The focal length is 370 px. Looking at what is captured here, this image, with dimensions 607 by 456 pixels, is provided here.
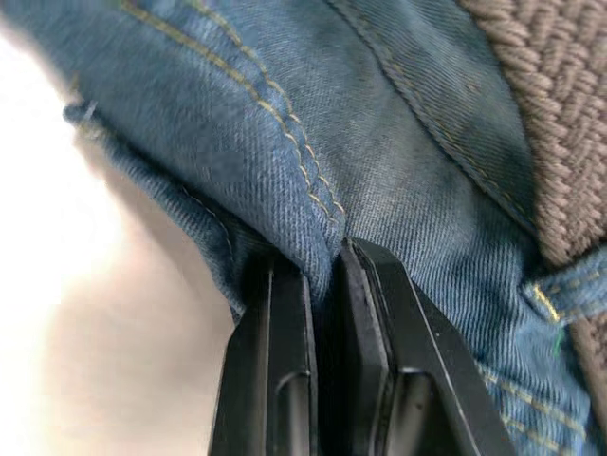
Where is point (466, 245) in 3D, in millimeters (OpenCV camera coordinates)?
(46, 6, 104)

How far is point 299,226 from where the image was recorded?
7.3 cm

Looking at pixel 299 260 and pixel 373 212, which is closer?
pixel 299 260

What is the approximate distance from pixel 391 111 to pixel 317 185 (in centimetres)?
3.1

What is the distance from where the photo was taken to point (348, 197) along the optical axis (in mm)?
97

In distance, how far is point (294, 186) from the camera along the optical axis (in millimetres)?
74

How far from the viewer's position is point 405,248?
0.326ft

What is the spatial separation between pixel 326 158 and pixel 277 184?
2.7 cm

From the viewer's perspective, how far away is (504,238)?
105 mm

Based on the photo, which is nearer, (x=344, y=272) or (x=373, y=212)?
(x=344, y=272)

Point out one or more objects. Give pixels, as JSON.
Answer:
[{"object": "belt", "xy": [561, 114]}]

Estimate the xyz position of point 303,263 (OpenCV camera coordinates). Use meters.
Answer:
(0.000, 0.007, 0.072)

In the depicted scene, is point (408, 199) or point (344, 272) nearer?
point (344, 272)

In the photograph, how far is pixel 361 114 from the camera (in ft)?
0.32

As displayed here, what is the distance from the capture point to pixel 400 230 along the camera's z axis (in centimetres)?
10.0

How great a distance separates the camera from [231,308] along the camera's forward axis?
0.306 ft

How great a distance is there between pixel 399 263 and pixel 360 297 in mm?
12

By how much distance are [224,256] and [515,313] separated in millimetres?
80
